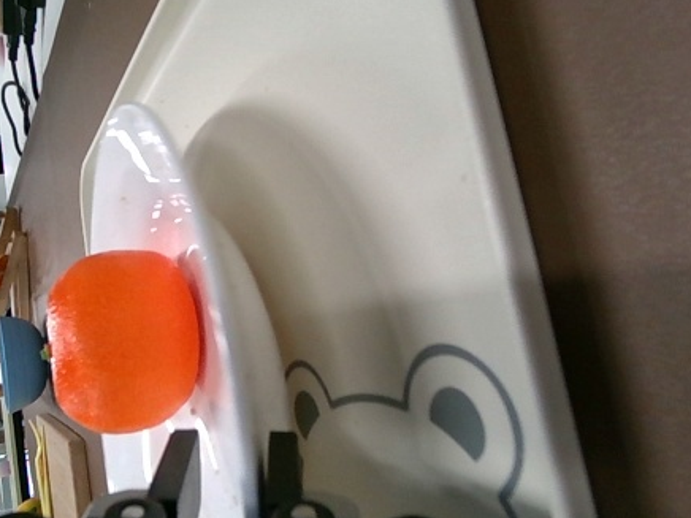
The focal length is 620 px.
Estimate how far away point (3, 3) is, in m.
0.78
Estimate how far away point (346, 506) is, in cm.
16.1
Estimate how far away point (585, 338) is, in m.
0.11
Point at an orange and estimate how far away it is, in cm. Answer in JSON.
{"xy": [121, 322], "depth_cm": 20.1}
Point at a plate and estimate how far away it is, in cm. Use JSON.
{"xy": [138, 200], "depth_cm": 24.7}
